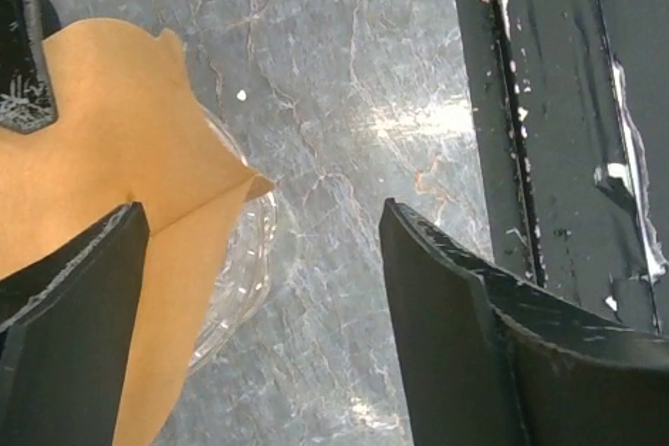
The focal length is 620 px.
**Question:** Is the brown paper coffee filter located at 19,189 beyond where the jaws end up after a 0.013 m advance along their pointing direction? (yes/no)
**Answer:** Yes.

**Question:** side-to-side offset of the brown paper coffee filter located at 19,189 from fingertips
Measure in m. Answer in a sentence.
**Answer:** My estimate is 0.07 m left.

